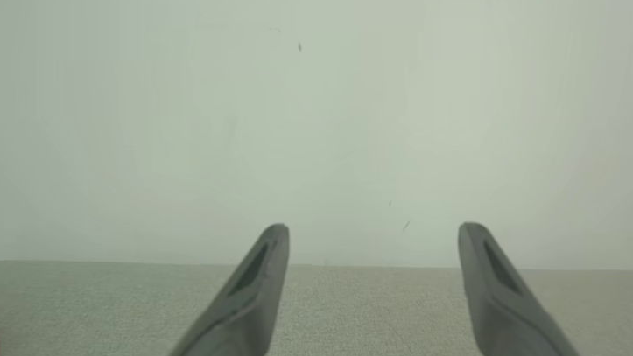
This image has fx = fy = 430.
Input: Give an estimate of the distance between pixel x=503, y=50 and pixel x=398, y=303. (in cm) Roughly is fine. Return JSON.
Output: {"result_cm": 42}
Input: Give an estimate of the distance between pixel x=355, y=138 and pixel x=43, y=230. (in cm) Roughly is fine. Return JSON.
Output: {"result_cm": 46}
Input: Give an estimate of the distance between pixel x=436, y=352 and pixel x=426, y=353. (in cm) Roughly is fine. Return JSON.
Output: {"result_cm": 1}
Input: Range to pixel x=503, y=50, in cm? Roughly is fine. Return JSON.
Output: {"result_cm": 62}
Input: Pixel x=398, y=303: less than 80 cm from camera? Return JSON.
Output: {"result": true}
